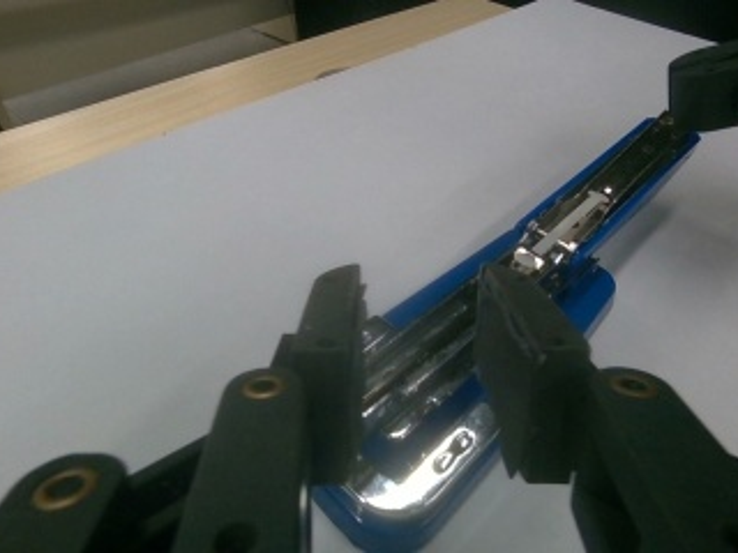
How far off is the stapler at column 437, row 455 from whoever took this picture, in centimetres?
Approximately 13.2 cm
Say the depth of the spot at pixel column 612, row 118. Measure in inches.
Approximately 11.9 in
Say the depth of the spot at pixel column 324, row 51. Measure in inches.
Approximately 16.0 in
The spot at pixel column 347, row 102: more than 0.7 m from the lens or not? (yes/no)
No
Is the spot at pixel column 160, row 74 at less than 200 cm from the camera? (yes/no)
Yes
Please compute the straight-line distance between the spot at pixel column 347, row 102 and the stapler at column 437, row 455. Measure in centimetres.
Approximately 23.0 cm
